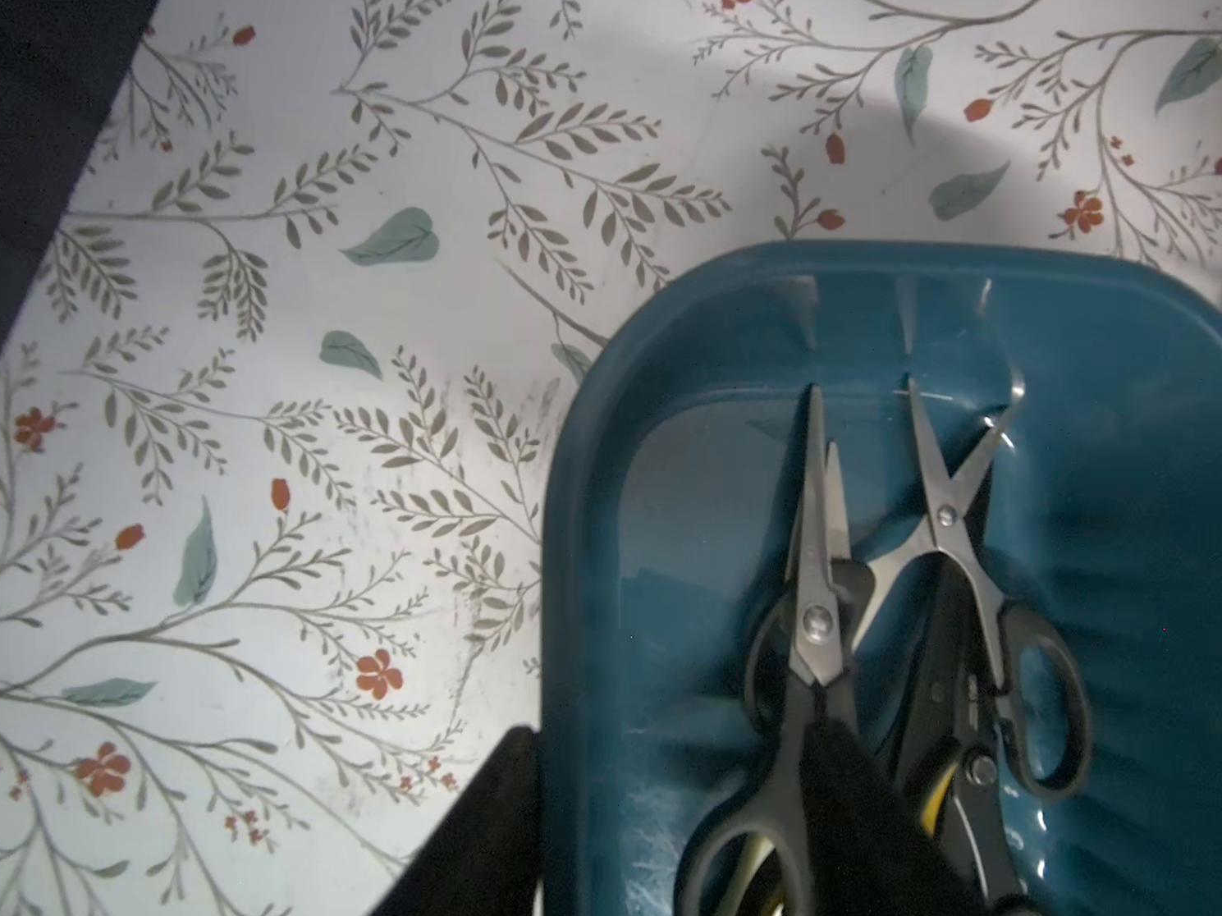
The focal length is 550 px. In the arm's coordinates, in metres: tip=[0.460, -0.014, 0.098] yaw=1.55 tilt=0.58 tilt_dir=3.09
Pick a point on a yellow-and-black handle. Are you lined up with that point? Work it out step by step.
Yellow-and-black handle: at (935, 790)
Where the gripper would land: (663, 635)
Error right in the picture ≈ 0.069 m
Error up in the picture ≈ -0.029 m
Picture right, in the arm's axes = (cos(yaw), sin(yaw)) = (cos(1.55), sin(1.55)) = (0.021, 1.000)
Picture up, in the arm's axes = (-sin(yaw), cos(yaw)) = (-1.000, 0.021)
Move = error right × picture right + error up × picture up = 0.069 × (0.021, 1.000) + (-0.029) × (-1.000, 0.021) = (0.030, 0.068) m
Goal = tip + move = (0.460, -0.014) + (0.030, 0.068) = (0.490, 0.054) m
Length of the move = √(0.030² + 0.068²) = 0.074 m
Lined up (within 0.02 m)? 0.074 ≥ 0.02, so no
